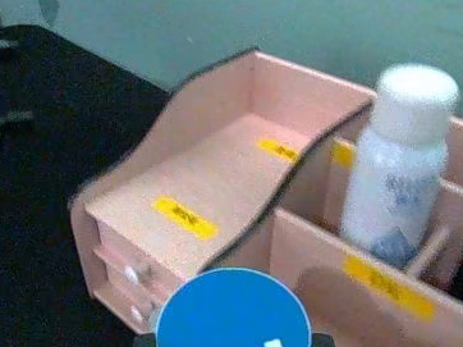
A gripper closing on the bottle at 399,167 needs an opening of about 4.1 cm.
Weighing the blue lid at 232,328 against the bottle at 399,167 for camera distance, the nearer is the blue lid.
